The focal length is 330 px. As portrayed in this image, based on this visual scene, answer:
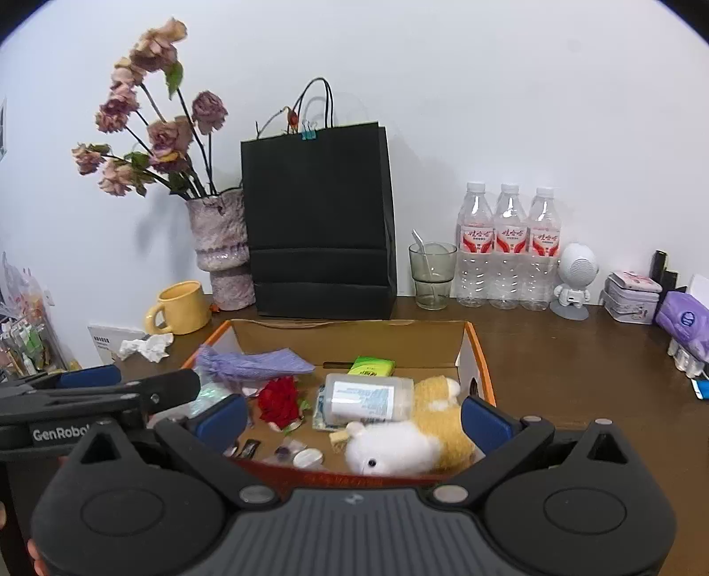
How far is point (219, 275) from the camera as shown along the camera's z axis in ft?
2.031

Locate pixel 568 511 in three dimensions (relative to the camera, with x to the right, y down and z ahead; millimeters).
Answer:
(39, 35, 44)

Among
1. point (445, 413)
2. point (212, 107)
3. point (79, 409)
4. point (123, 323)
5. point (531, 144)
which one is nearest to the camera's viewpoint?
point (79, 409)

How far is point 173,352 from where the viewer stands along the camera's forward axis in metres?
0.524

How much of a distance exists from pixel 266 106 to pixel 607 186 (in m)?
0.684

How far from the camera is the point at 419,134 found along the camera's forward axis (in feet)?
1.685

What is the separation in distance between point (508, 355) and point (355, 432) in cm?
27.9

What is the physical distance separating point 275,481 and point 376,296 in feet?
1.223

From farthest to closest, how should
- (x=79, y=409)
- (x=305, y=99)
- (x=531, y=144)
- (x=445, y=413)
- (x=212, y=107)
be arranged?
(x=305, y=99), (x=531, y=144), (x=212, y=107), (x=445, y=413), (x=79, y=409)

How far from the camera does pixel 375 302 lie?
55.5 centimetres

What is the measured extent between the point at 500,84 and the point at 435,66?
119 millimetres

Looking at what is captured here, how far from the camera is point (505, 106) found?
44.7cm

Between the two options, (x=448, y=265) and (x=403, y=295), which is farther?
(x=403, y=295)

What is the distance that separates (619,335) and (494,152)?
15.71 inches

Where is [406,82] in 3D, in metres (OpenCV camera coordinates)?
(0.088, -0.420, 0.469)

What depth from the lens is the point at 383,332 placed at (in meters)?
0.417

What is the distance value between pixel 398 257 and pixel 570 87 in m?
0.492

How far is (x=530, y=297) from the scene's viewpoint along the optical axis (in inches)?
21.84

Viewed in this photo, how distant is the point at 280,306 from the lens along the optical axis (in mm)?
604

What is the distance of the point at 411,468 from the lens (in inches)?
10.05

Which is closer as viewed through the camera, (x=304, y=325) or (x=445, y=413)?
(x=445, y=413)

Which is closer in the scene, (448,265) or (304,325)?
(304,325)

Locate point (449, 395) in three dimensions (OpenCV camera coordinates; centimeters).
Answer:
(9.0, 7.3, 30.8)
